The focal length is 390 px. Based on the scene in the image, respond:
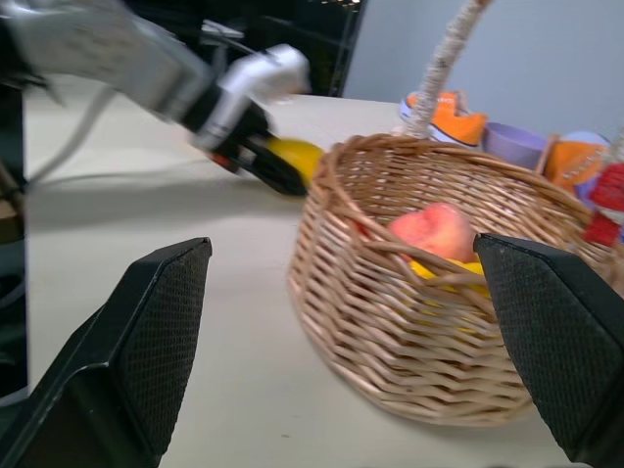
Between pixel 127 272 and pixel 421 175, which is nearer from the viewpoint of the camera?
pixel 127 272

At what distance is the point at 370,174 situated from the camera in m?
0.314

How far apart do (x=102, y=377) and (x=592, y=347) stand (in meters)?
0.076

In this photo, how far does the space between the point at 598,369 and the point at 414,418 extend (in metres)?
0.169

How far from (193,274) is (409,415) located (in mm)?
174

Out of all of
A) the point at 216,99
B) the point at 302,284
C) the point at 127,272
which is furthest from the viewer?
the point at 216,99

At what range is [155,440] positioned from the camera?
65 millimetres

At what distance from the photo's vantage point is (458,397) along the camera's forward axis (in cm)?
19.6

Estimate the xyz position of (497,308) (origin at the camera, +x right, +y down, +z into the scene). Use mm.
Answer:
(45, 18, 93)

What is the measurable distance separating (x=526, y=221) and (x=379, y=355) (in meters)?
0.188

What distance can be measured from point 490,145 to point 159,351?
0.718 m

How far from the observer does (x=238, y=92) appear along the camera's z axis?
0.334 metres

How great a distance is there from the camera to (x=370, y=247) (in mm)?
185

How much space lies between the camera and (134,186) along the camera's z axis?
344 mm

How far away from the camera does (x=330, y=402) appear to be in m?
0.210

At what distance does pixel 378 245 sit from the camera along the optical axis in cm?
18.2

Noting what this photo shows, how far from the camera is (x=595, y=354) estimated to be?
6.2 cm

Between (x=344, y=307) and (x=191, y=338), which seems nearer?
(x=191, y=338)

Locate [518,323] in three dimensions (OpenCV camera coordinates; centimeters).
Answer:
(4.4, 1.9, 8.3)

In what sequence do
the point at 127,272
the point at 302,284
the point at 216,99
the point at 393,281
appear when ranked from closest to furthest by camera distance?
the point at 127,272, the point at 393,281, the point at 302,284, the point at 216,99

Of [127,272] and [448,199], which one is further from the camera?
[448,199]

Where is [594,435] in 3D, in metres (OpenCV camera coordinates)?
(0.046, 0.033, 0.063)

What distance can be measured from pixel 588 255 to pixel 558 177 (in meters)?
0.363
